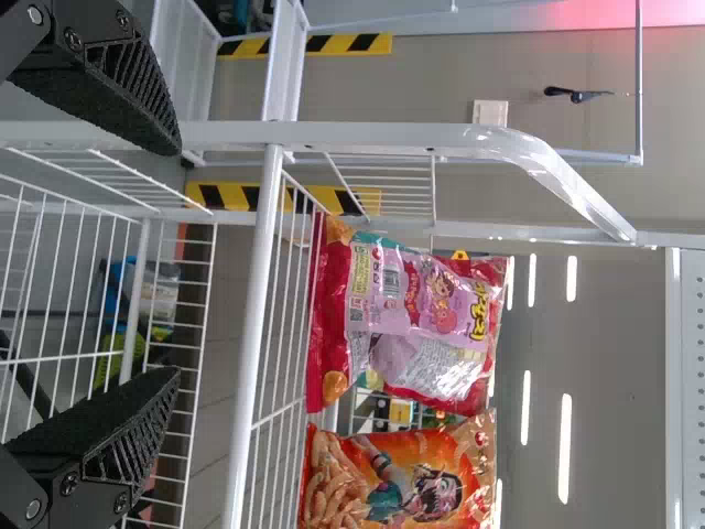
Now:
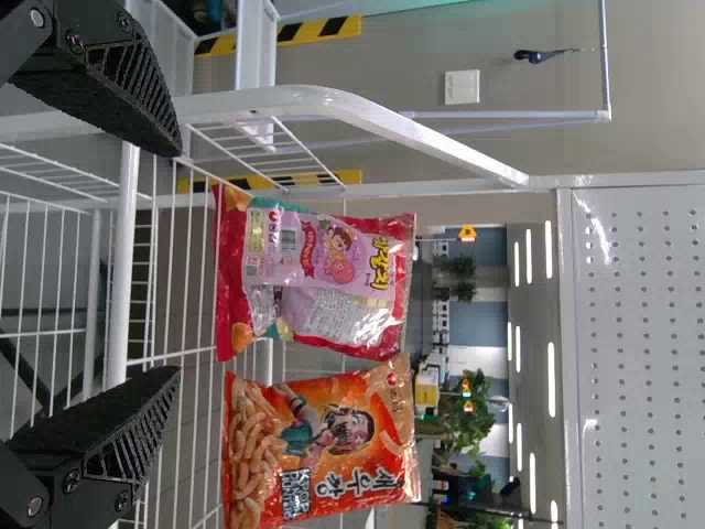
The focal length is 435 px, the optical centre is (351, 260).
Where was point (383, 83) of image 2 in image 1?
[409, 104]
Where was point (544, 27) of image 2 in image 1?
[577, 65]
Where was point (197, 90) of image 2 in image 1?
[218, 91]
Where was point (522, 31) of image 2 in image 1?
[554, 67]
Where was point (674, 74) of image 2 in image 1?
out of view
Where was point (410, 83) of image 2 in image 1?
[435, 106]
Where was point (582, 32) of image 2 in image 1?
[614, 75]
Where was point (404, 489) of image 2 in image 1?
out of view
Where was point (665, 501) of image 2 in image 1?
out of view
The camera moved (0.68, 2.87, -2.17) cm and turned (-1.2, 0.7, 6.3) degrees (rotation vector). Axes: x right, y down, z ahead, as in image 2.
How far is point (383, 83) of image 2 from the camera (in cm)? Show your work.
In image 1: (409, 104)
Lens distortion: small
Without the rotation = (409, 104) rotated by (1.2, -0.7, -6.3) degrees = (386, 89)
Parallax in y = 89 - 83 = 6 px, too small to triangulate
Depth ≈ 160.4 cm
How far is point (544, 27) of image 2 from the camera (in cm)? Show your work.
In image 1: (577, 65)
Lens distortion: small
Without the rotation = (577, 65) rotated by (1.2, -0.7, -6.3) degrees = (549, 32)
Parallax in x = 549 - 544 = 5 px, too small to triangulate
Depth ≈ 147.5 cm
